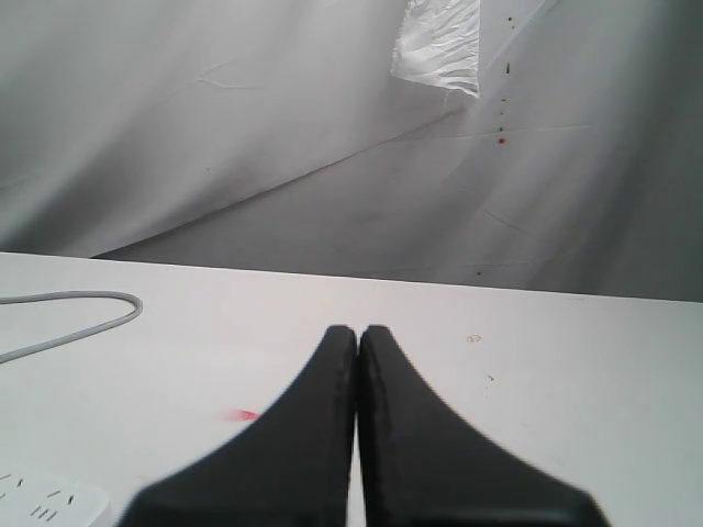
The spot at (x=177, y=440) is 0.0 centimeters above the table.
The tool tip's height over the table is 22.8 centimeters.
